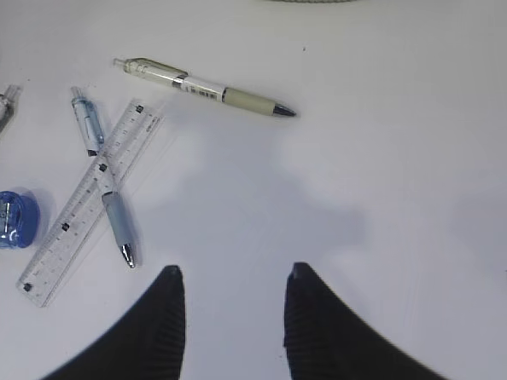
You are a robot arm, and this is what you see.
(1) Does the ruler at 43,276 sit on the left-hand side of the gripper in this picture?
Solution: Yes
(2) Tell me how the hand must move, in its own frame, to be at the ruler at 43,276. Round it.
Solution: 13 cm to the left, then 11 cm down, then 15 cm forward
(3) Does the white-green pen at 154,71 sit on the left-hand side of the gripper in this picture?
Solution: Yes
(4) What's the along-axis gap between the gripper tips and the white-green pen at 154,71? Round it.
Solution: 23 cm
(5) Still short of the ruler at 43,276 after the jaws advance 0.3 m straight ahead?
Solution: No
